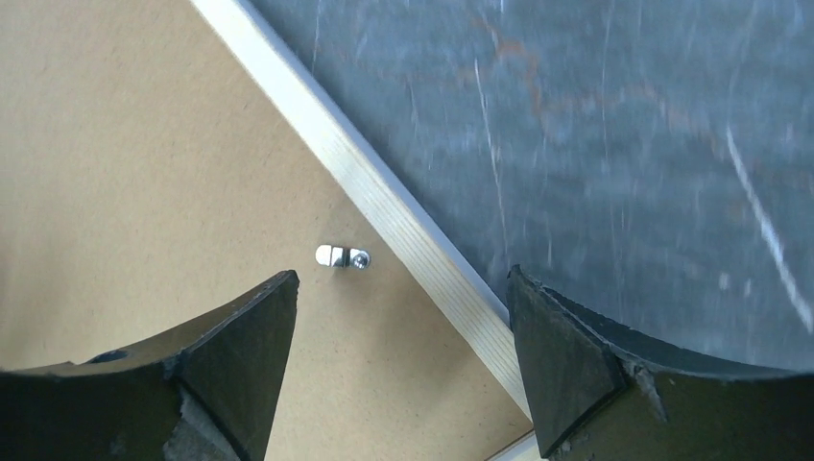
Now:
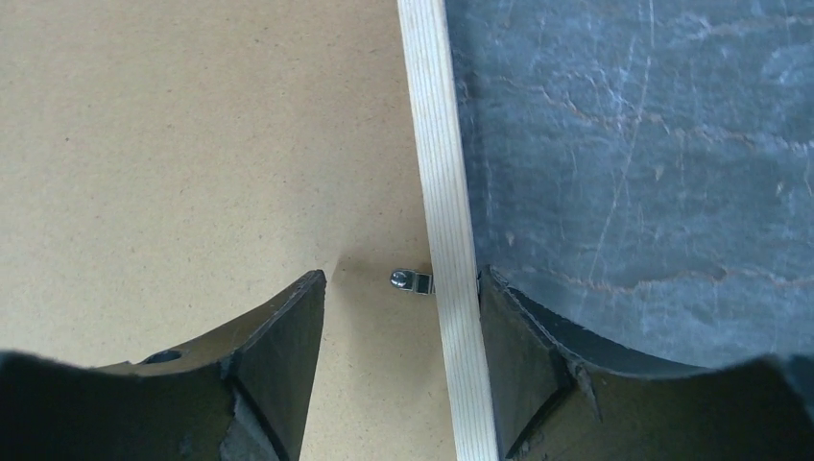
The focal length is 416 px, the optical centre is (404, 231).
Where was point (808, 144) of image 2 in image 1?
out of view
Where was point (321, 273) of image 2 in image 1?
on the gripper
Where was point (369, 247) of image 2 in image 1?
out of view
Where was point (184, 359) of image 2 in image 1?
on the gripper
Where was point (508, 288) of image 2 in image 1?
on the gripper
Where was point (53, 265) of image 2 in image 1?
hidden
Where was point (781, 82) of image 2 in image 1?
out of view
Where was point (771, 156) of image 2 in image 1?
out of view
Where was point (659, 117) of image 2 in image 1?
out of view
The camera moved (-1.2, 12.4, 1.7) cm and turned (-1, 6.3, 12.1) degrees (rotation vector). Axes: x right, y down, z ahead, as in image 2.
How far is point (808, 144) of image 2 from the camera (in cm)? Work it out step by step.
In image 1: out of view, so can't triangulate
Depth ≈ 14.0 cm
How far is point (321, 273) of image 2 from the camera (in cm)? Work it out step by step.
In image 1: it moves with the camera, so can't triangulate
Depth ≈ 14.3 cm
